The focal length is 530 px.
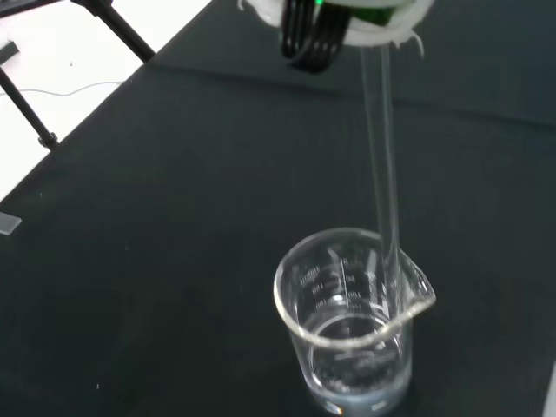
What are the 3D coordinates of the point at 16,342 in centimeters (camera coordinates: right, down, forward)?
(-18.8, 9.5, 38.1)

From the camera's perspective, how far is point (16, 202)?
48.3 centimetres

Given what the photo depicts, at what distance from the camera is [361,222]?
1.310ft

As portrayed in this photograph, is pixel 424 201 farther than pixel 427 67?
No

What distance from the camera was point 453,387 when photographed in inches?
12.10

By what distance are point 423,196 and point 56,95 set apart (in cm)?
192.5

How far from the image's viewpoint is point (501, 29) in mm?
531

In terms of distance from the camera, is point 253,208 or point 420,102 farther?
point 420,102

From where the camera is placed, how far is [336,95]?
1.664 ft

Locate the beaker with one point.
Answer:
[351, 327]

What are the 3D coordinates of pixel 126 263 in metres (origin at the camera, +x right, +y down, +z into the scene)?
(-0.119, 0.042, 0.412)

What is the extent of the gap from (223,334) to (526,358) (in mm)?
186

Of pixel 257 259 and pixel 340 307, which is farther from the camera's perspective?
pixel 257 259

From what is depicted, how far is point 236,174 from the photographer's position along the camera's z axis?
458 millimetres

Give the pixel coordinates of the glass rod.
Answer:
[383,157]

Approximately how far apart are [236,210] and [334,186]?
3.23 inches

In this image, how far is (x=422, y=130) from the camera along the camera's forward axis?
45.5 centimetres

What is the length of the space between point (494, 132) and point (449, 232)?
0.113 metres

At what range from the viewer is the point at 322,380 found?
273 mm
